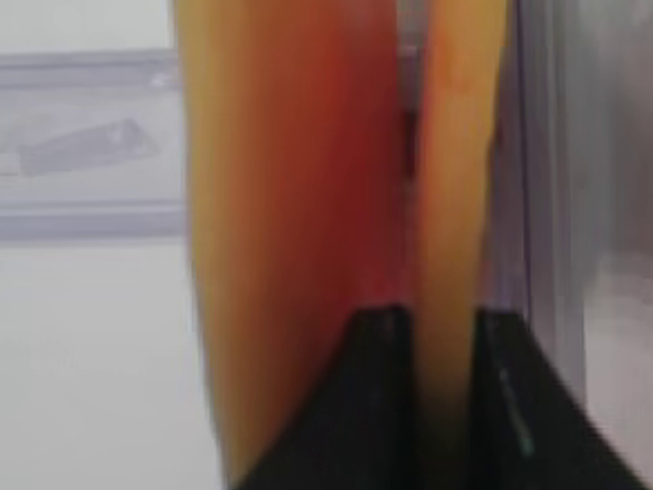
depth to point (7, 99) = 20 cm.
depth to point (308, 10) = 11 cm.
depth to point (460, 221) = 10 cm.
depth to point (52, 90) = 20 cm.
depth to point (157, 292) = 21 cm.
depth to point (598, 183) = 18 cm.
